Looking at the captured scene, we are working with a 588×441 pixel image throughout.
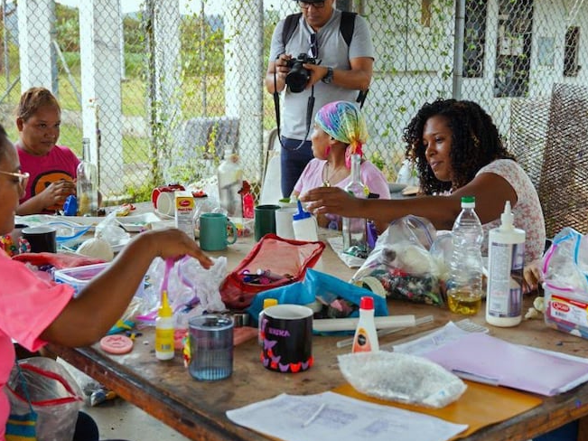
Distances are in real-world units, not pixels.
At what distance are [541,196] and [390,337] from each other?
199 inches

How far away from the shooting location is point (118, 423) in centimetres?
345

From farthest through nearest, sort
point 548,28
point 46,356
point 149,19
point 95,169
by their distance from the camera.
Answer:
point 548,28
point 149,19
point 95,169
point 46,356

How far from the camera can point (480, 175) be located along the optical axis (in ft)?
9.61

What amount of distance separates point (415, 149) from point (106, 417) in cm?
179

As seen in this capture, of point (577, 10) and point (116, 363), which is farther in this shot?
point (577, 10)

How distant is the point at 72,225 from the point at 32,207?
1.17 feet

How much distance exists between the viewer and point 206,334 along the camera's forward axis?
1640 millimetres

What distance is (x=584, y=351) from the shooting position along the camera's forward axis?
6.28ft

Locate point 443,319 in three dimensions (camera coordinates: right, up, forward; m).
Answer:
(0.38, -0.26, 2.13)

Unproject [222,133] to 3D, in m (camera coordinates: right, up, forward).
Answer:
(-0.70, 0.85, 7.77)

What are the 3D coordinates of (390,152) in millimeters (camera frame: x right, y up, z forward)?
(929, 663, 7931)

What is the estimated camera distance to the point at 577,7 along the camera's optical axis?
11881 mm

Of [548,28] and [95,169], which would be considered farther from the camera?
[548,28]

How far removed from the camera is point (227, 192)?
3706mm

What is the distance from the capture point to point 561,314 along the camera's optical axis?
203 cm

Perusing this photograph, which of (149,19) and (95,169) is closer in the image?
(95,169)

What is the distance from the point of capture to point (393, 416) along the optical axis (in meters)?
1.51

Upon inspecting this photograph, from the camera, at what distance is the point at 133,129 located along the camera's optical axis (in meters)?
11.7

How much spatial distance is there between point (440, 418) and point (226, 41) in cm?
610

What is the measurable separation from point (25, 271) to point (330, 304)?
2.61 ft

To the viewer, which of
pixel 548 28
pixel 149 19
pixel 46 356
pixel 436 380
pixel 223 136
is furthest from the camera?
pixel 548 28

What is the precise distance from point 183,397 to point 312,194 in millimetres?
1242
